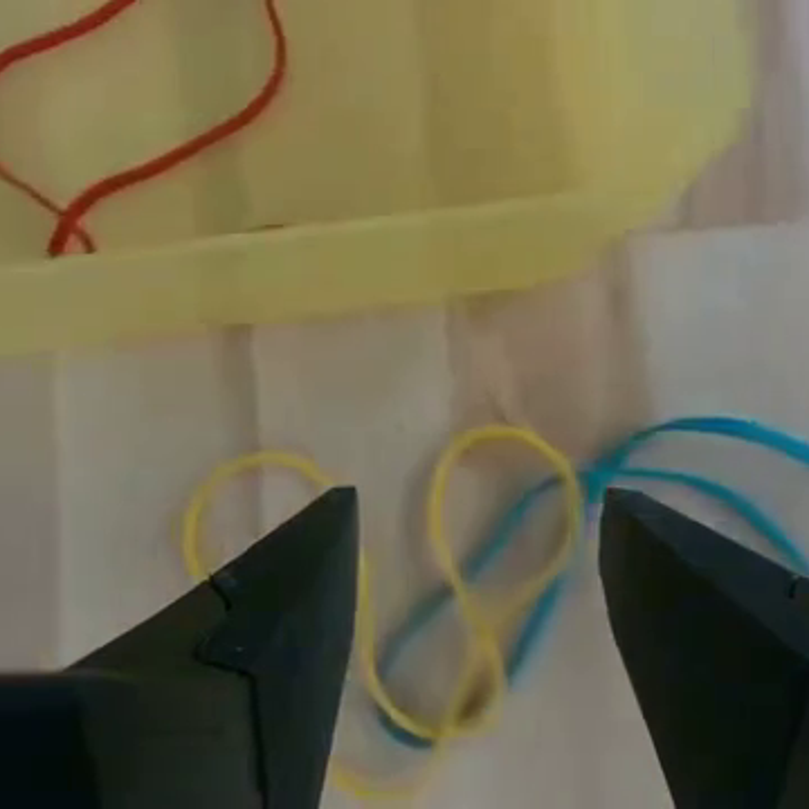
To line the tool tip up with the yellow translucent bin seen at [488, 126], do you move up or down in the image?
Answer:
Up.
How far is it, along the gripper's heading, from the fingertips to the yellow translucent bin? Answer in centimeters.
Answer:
8.5 centimetres.
